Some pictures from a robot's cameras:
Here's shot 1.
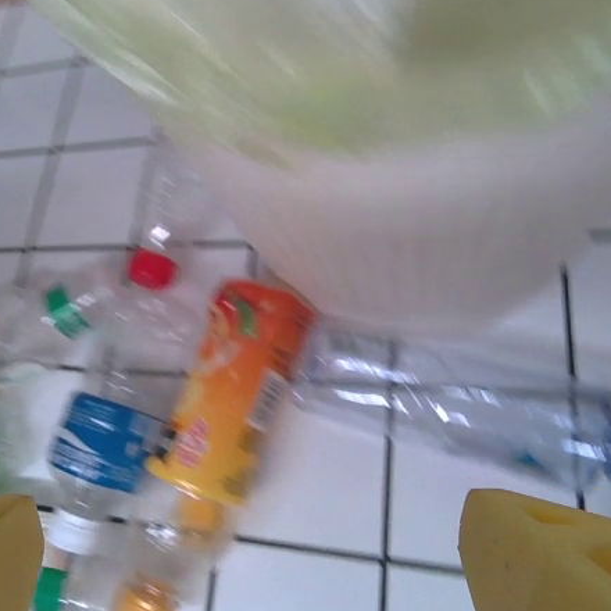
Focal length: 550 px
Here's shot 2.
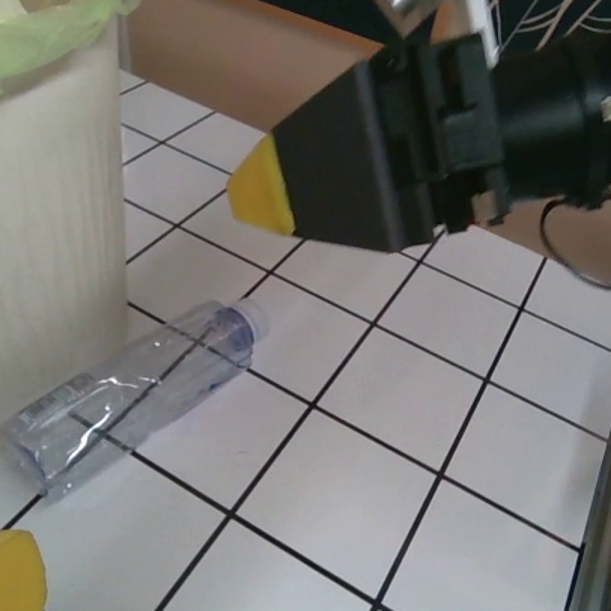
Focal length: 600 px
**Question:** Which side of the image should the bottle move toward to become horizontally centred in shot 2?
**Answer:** right

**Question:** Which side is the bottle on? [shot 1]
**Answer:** right

